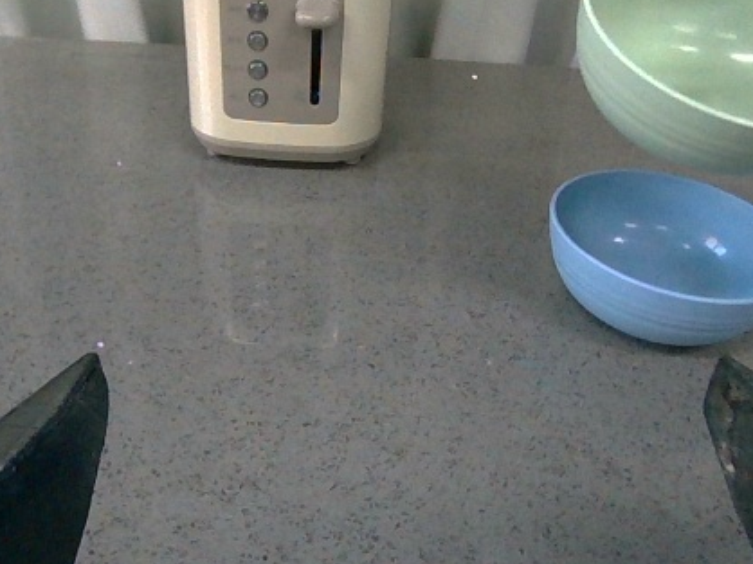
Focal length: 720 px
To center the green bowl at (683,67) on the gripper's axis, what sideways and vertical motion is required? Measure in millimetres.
right by 180 mm, then down by 47 mm
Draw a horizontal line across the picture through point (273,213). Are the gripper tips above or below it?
below
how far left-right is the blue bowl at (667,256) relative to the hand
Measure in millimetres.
right by 203 mm
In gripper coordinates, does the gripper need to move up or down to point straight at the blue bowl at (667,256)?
down
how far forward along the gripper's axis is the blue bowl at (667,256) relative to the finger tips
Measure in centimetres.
30.6 cm
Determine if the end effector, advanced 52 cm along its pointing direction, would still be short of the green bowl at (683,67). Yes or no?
no
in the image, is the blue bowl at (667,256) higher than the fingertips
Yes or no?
yes
